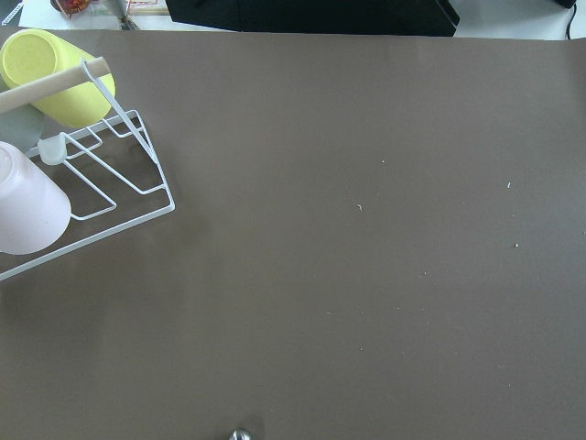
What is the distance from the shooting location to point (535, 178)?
49.9 cm

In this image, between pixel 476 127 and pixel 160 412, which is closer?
pixel 160 412

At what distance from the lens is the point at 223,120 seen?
516 millimetres

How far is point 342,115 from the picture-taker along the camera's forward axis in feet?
1.703

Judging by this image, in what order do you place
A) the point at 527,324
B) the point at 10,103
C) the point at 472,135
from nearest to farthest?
the point at 10,103 → the point at 527,324 → the point at 472,135

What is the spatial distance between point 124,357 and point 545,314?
17.52 inches

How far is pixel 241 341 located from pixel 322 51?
36.8 centimetres

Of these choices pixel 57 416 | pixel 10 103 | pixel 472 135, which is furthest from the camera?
pixel 472 135

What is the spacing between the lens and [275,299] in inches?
17.97

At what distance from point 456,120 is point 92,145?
438 millimetres

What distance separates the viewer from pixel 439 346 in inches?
17.51

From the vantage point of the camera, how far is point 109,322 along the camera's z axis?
0.448 metres

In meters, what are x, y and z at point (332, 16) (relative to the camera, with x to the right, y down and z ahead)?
(0.052, -0.275, 0.567)

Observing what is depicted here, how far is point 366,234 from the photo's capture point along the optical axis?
47.8 centimetres

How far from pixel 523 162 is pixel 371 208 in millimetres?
192

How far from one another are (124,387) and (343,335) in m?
0.230

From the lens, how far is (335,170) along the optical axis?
1.637 ft

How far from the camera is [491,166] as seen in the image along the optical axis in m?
0.502

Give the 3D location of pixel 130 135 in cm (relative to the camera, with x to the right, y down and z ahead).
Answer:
(-19.2, -10.3, 50.1)

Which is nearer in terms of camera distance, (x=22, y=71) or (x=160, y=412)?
(x=22, y=71)

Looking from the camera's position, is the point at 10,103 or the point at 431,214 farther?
the point at 431,214

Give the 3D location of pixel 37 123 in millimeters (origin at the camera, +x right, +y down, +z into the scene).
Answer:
(-249, -96, 412)

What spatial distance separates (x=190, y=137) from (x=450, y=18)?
0.366m
